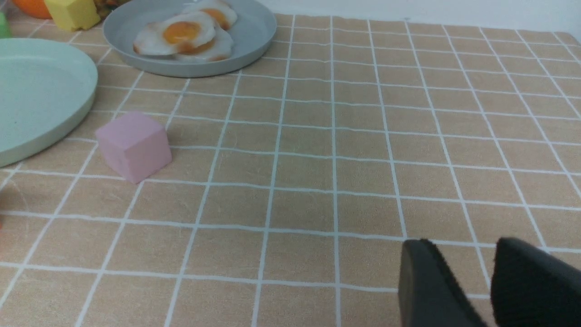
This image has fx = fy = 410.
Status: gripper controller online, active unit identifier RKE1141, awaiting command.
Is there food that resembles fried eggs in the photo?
Yes, items resembling fried eggs are visible on a grey dish.

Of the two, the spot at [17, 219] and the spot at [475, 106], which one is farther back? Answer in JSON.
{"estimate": "spot at [475, 106]"}

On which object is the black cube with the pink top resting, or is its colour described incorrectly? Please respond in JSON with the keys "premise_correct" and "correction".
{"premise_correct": false, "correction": "The cube is not black; it is pink all over and rests directly on the table surface."}

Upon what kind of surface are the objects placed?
A beige tiled surface

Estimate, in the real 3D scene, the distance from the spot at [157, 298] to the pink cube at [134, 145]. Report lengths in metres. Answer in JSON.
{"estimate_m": 0.108}

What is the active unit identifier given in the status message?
RKE1141

